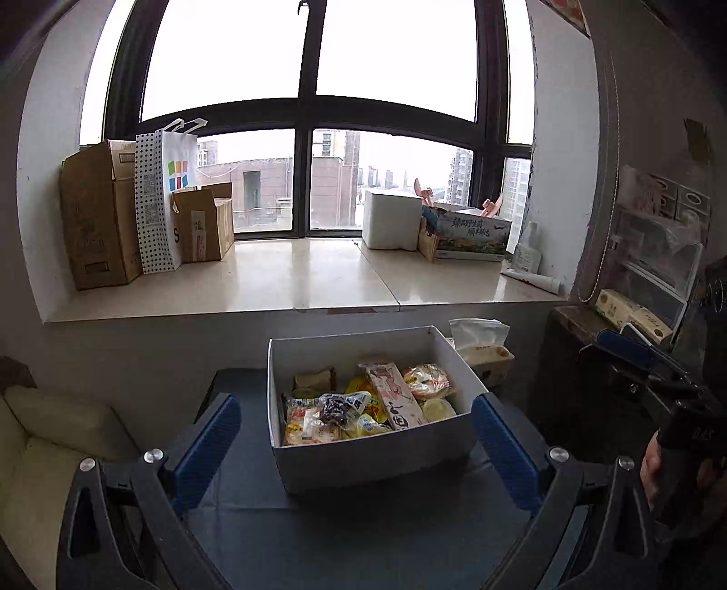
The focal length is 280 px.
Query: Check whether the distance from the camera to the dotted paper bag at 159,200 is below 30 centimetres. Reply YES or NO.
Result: NO.
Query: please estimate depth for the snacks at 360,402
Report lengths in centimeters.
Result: 38.7 centimetres.
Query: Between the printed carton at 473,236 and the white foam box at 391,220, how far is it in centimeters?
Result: Looks like 27.5 centimetres.
